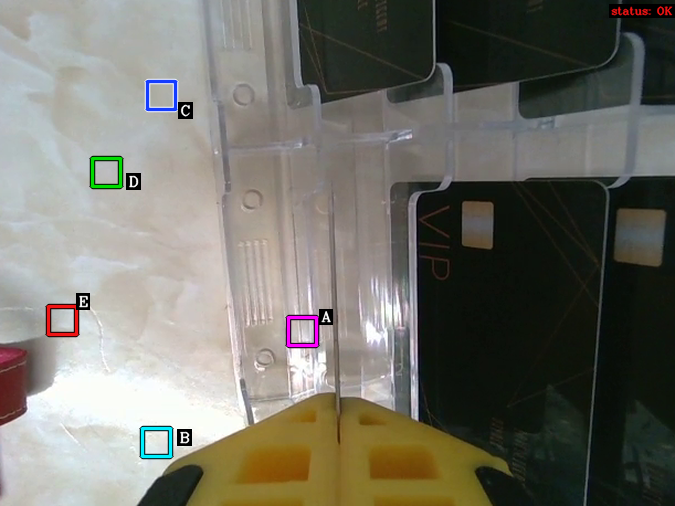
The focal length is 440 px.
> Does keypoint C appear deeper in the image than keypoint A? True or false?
False
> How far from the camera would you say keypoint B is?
17 cm
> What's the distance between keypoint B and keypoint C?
13 cm
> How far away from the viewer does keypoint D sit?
15 cm
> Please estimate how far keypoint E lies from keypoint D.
6 cm
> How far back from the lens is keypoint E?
16 cm
